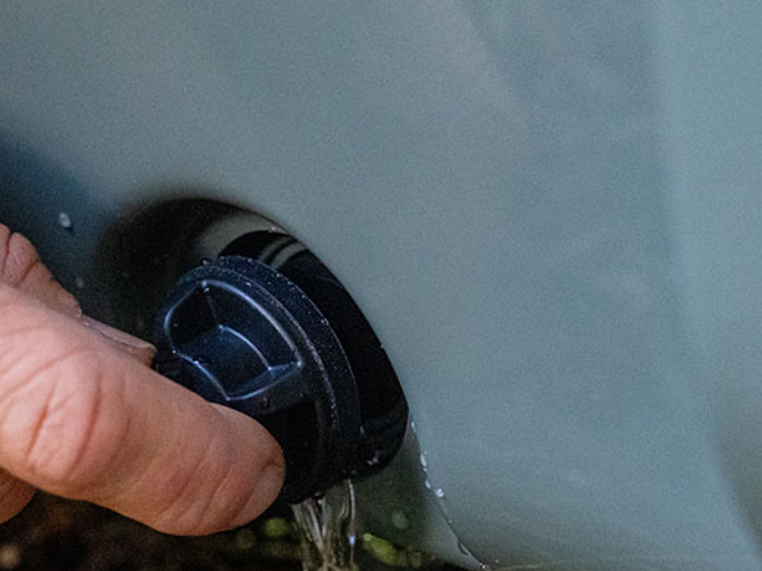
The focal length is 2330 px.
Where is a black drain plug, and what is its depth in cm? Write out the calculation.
Location: (287, 359)
Edges: (194, 267), (383, 464)
Apparent size = √((383 - 194)² + (464 - 267)²) = 273 px
Real size ≈ 3.6 cm
Distance = focal length × real size / apparent size = 2330 × 3.6 / 273 = 30.7 cm
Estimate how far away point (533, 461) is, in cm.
28.1
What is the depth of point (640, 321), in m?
0.262
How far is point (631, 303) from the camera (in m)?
0.262
